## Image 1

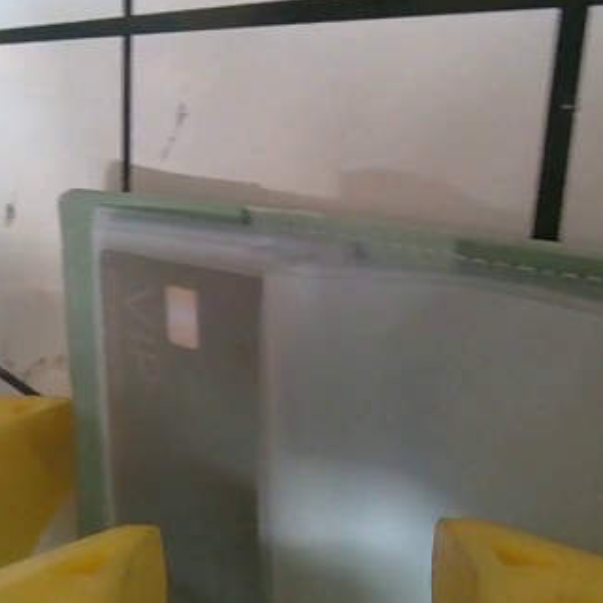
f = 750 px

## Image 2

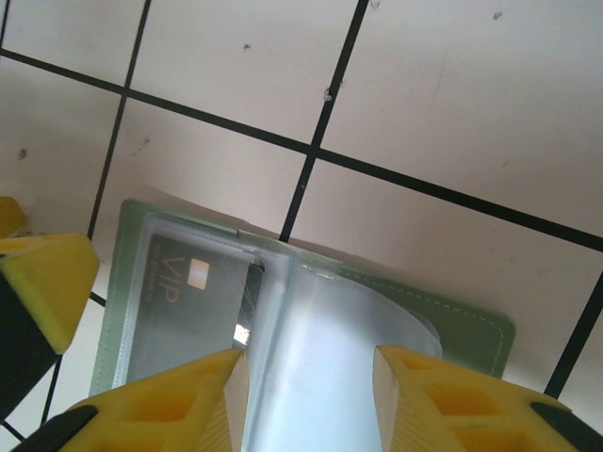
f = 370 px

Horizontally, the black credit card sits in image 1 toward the left.
